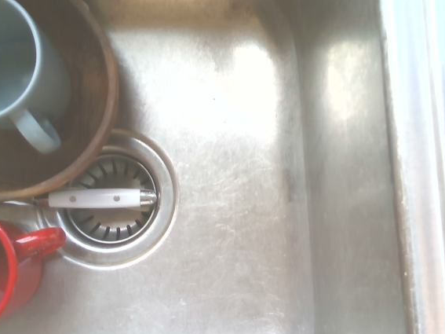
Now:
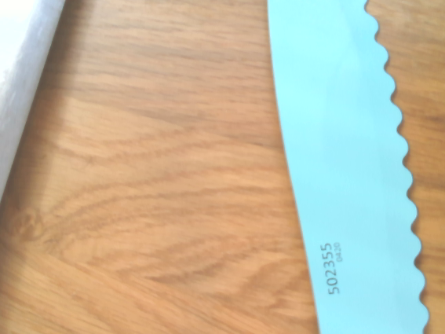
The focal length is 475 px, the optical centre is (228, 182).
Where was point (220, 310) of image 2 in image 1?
out of view
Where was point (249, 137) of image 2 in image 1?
out of view
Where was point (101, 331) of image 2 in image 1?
out of view
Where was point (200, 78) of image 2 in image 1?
out of view
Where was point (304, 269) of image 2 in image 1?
out of view
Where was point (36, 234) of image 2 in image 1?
out of view
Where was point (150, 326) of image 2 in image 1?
out of view
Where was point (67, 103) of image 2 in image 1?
out of view
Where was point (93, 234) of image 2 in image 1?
out of view
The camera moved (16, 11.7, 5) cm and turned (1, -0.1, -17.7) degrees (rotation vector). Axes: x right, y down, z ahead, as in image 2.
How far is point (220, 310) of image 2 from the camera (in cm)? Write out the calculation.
In image 1: out of view, so can't triangulate
Estimated depth ≈ 14.7 cm
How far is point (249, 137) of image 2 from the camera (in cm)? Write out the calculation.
In image 1: out of view, so can't triangulate
Estimated depth ≈ 15.2 cm
